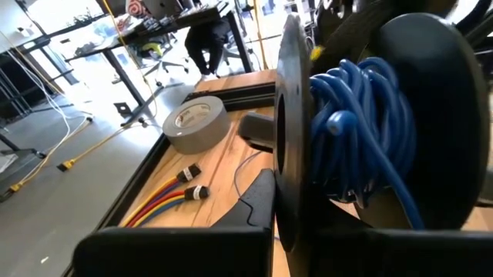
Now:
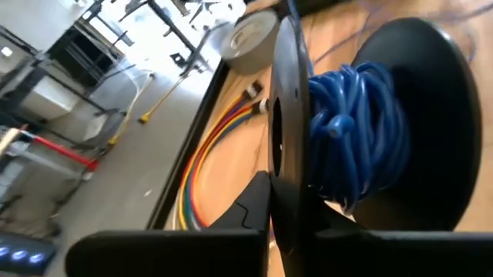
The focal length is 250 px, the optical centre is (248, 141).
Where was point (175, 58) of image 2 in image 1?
[119, 107]
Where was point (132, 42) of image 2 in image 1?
[76, 81]
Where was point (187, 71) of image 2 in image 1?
[130, 123]
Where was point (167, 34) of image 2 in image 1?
[117, 82]
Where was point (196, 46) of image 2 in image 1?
[144, 100]
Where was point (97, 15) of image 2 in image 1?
[41, 48]
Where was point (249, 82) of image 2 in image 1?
[187, 164]
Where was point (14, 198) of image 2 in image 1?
out of view
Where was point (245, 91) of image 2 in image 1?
[181, 172]
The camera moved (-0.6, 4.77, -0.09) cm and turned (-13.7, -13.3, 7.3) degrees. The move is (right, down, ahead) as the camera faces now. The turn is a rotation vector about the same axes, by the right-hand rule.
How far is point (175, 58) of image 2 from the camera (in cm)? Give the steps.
Same point in image 1: (119, 107)
Lens distortion: small
With the camera's turn undone = (119, 107) rotated by (13.7, 13.3, -7.3) degrees = (174, 62)
Shift in y = 62 - 58 = 4 px, too small to triangulate
Depth by eye ≈ 308.1 cm
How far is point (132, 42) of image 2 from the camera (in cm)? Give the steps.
Same point in image 1: (76, 81)
Lens distortion: small
With the camera's turn undone = (76, 81) rotated by (13.7, 13.3, -7.3) degrees = (133, 43)
Shift in x = 133 - 132 = 1 px, too small to triangulate
Depth by eye ≈ 415.9 cm
